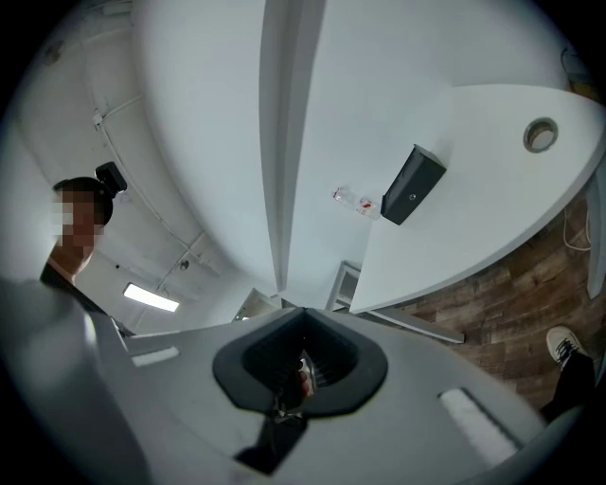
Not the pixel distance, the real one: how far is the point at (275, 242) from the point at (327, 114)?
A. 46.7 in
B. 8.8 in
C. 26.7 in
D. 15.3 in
A
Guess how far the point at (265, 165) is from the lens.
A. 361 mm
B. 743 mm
B
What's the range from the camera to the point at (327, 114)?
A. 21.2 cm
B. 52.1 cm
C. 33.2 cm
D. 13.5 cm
B
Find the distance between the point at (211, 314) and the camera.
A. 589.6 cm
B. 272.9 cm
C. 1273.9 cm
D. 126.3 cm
B
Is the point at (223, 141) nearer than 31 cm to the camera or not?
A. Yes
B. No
B
